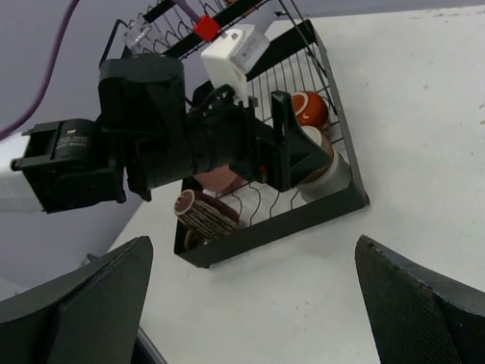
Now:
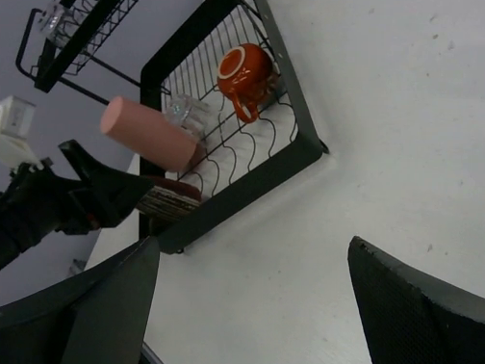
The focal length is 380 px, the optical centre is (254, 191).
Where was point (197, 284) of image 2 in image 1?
[220, 300]
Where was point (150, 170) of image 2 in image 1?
[191, 185]
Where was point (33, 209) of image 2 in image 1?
moved
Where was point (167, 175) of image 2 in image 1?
[206, 192]
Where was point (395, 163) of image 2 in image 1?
[432, 225]
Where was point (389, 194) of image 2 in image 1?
[423, 252]
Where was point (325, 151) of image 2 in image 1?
[367, 202]
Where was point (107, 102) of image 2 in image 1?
hidden
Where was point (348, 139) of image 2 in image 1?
[390, 195]
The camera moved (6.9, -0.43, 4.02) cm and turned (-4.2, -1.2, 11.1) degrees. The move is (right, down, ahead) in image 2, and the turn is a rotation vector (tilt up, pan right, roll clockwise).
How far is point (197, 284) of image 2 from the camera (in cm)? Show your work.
In image 1: (220, 300)
Lens distortion: small
Corrected for the turn = (220, 300) rotated by (4.2, 1.2, -11.1) degrees = (247, 274)
Shift in x = 247 - 197 = 50 px
Pixels from centre = 247 - 254 = -7 px
Depth = (focal length * move right - pixels from centre * move ahead) / shift = (380 * 6.9 - (-7) * 4.02) / 50 = (2622 - (-28.14)) / 50 = 2650.14 / 50 = 53.0 cm
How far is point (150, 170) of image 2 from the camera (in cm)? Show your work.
In image 1: (191, 185)
Lens distortion: small
Corrected for the turn = (191, 185) rotated by (4.2, 1.2, -11.1) degrees = (196, 169)
Shift in x = 196 - 150 = 46 px
Pixels from centre = 196 - 254 = -58 px
Depth = (focal length * move right - pixels from centre * move ahead) / shift = (380 * 6.9 - (-58) * 4.02) / 46 = (2622 - (-233.16)) / 46 = 2855.16 / 46 = 62.1 cm
